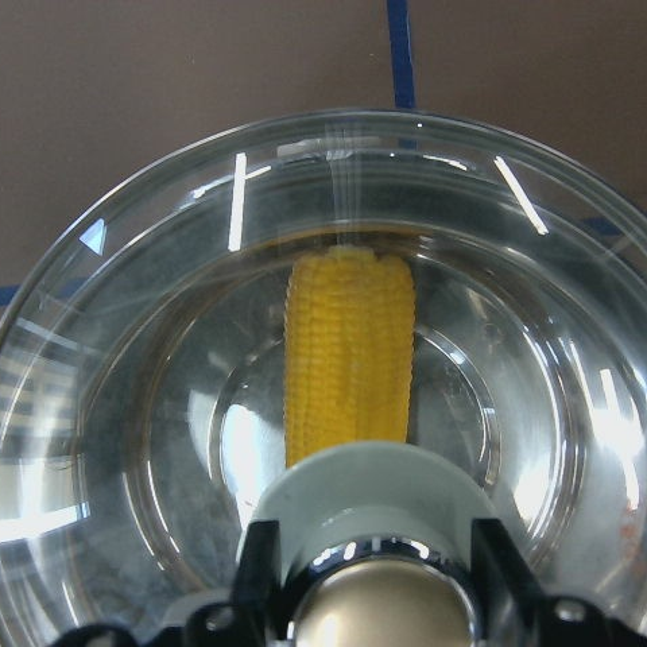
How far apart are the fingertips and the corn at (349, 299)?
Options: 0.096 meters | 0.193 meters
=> 0.096 meters
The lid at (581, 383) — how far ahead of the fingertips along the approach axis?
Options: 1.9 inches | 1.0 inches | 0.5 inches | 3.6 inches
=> 3.6 inches
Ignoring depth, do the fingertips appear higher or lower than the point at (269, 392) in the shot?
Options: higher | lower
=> lower
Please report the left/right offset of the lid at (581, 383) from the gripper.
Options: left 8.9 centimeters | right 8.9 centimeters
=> right 8.9 centimeters
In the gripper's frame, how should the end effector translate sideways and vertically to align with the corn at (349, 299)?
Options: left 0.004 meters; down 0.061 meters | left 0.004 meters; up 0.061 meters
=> left 0.004 meters; up 0.061 meters
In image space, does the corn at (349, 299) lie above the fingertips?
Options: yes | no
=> yes
